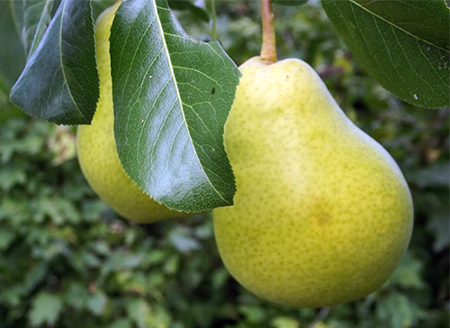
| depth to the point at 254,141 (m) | 0.305 |
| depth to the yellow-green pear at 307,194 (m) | 0.288 |
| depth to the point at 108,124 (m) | 0.311 |
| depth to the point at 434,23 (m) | 0.277 |
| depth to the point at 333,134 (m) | 0.306 |
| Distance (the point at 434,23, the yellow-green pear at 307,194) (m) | 0.074 |
